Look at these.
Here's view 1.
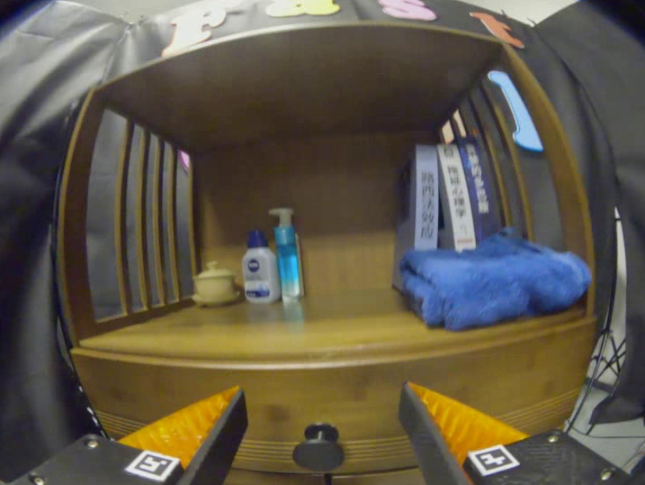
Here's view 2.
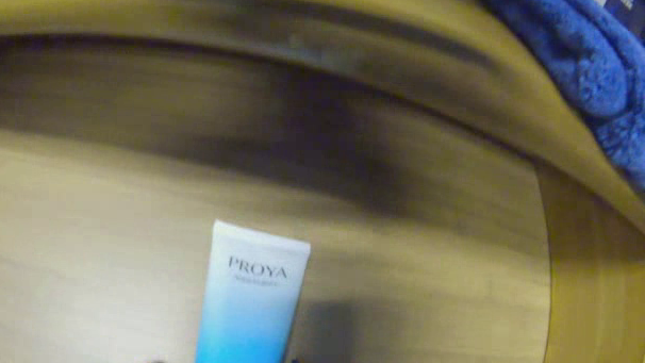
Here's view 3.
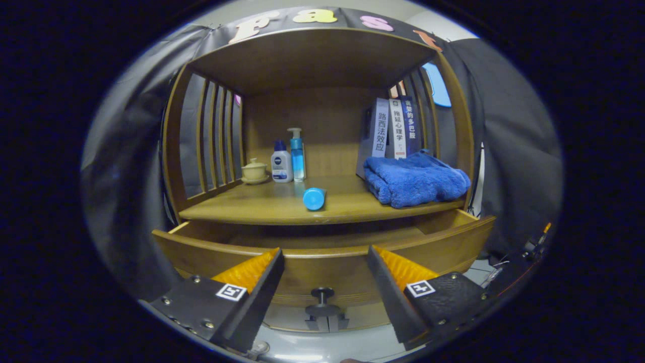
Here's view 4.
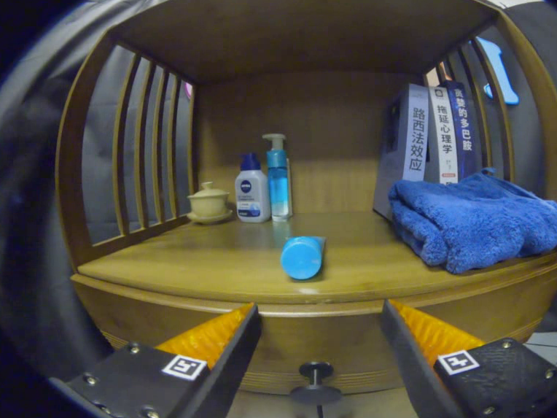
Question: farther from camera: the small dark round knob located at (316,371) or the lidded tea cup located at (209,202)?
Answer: lidded tea cup

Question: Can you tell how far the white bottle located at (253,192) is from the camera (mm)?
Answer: 430

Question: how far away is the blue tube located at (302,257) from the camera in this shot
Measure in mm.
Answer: 170

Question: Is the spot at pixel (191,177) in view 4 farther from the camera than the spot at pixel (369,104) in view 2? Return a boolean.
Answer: True

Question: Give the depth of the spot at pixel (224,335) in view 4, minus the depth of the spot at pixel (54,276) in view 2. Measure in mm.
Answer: -29

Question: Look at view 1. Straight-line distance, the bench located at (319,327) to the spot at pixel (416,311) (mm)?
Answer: 103

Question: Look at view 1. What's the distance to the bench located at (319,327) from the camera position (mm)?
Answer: 289

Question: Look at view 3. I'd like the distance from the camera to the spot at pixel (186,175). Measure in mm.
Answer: 474

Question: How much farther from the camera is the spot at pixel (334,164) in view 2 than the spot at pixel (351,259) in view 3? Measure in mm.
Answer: 65

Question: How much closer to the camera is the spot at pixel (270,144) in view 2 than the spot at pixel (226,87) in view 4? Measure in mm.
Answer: 290

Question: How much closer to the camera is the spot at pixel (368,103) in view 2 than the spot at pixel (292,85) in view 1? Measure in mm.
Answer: 149

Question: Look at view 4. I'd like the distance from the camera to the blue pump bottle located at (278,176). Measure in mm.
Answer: 437

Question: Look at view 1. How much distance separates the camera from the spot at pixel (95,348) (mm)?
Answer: 220

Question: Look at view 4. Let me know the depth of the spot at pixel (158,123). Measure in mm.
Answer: 369

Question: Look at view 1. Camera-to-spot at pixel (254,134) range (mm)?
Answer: 560

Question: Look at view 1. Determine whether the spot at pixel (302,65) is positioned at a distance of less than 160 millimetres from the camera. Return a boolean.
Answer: False

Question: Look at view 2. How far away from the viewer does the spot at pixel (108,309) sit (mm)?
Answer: 137

